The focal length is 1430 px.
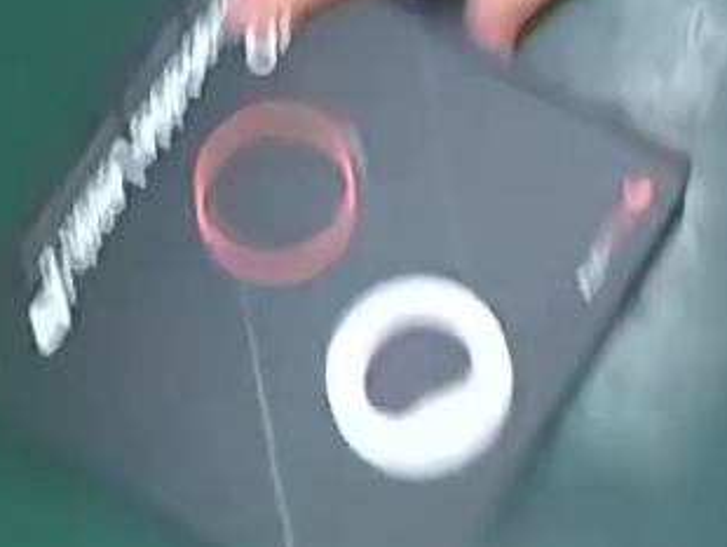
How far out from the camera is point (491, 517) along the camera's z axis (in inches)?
17.52

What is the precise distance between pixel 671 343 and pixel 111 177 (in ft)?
0.601

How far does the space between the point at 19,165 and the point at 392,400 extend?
10.87 inches

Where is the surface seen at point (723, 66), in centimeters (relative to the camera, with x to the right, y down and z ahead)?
(10.5, -6.0, 41.1)

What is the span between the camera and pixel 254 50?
39.3 centimetres

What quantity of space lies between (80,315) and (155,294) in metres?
0.021

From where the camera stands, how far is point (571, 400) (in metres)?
0.450

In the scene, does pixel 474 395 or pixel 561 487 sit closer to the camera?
pixel 474 395

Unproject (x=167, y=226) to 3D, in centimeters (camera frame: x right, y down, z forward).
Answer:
(-5.3, -1.3, 39.6)

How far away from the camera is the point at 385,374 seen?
368 mm

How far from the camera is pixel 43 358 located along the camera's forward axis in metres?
0.384

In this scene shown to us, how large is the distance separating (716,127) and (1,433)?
8.52 inches

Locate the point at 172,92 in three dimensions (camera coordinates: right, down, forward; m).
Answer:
(-0.051, -0.049, 0.394)

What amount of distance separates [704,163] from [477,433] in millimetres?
114

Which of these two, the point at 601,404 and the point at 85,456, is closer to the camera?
the point at 85,456

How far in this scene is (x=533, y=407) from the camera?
45.3 cm

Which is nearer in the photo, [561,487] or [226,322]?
[226,322]

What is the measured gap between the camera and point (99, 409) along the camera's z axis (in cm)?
38.4

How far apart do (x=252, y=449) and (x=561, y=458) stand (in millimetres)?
108

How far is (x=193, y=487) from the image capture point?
0.383m

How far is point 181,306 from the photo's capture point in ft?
1.296
